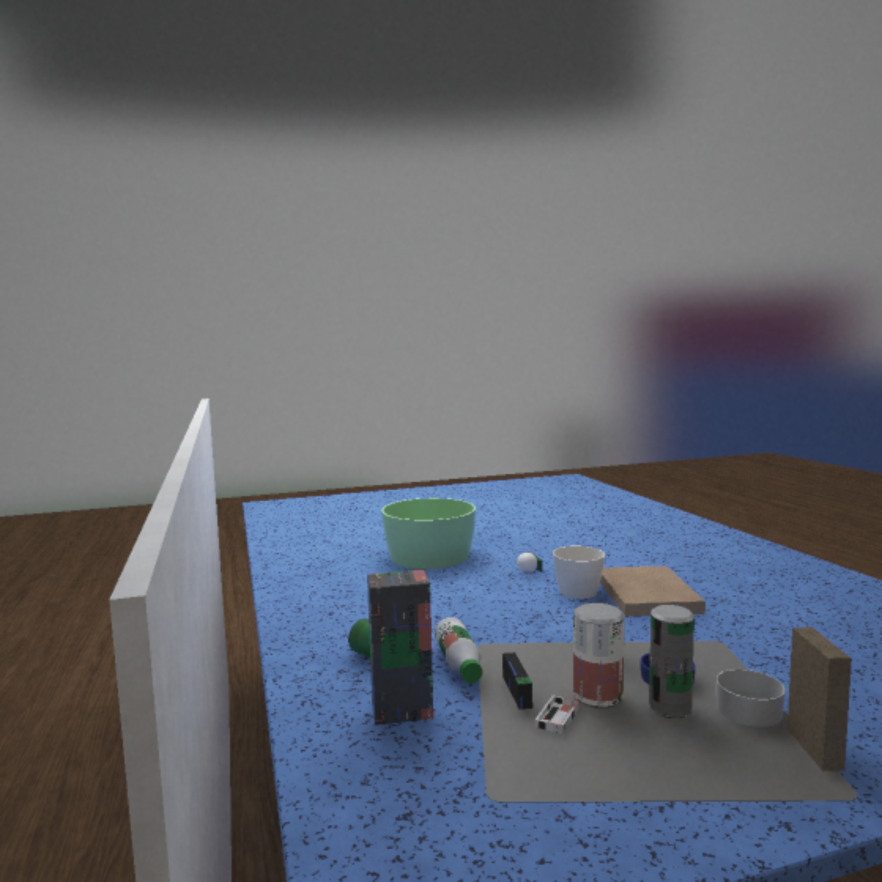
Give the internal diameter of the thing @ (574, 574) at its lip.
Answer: around 0.09m
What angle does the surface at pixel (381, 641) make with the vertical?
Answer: around 0 deg
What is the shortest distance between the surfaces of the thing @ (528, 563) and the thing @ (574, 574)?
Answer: around 0.08m
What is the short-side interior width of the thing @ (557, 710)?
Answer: around 0.03m
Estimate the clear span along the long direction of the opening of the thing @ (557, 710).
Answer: around 0.06m
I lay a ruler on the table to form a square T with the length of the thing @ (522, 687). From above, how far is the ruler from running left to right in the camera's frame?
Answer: around 8 deg
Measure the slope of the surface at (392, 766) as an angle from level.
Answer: around 0 deg
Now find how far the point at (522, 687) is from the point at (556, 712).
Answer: around 0.05m
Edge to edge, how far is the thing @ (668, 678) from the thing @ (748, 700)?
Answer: around 0.03m
